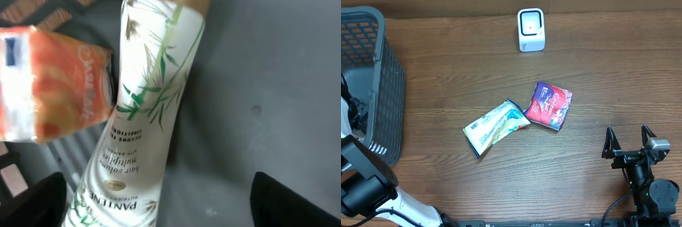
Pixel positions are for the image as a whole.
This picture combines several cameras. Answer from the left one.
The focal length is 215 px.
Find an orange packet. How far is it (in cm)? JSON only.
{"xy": [49, 85], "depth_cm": 9.9}
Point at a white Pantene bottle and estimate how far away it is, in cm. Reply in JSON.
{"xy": [150, 102], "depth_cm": 11.8}
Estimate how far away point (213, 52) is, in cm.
14.8
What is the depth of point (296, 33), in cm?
13.7
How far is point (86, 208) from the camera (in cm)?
14.3
